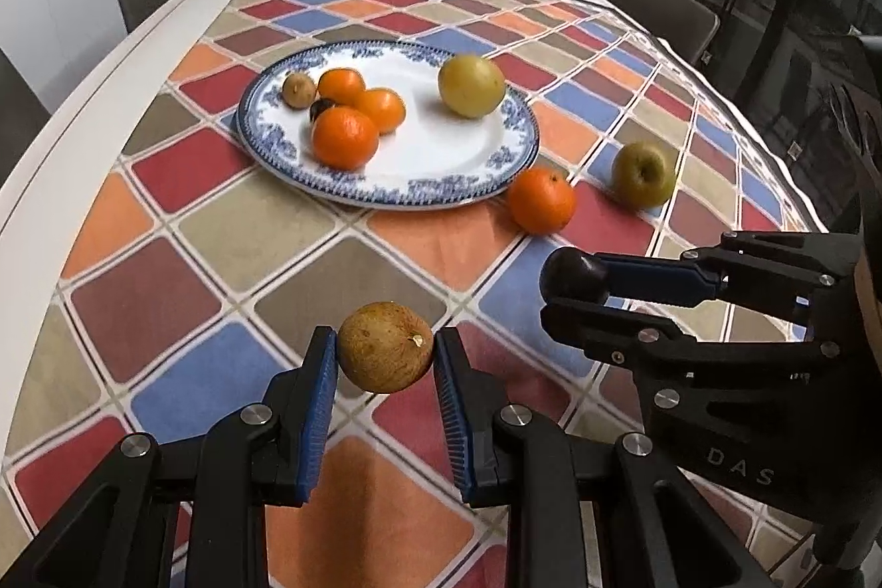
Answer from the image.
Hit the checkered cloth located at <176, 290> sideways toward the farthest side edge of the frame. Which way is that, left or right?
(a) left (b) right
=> b
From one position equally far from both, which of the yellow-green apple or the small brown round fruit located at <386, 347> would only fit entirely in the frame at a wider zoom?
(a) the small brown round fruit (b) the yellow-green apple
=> b
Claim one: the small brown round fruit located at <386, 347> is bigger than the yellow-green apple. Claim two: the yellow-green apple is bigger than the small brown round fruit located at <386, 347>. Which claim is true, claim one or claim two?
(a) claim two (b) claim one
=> a
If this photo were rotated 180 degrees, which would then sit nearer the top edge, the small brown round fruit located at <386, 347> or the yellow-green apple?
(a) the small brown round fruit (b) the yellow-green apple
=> a
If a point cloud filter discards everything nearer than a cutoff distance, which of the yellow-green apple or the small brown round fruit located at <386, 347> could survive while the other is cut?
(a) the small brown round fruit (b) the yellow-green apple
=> b
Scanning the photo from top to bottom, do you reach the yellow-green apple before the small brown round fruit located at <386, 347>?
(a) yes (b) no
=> a
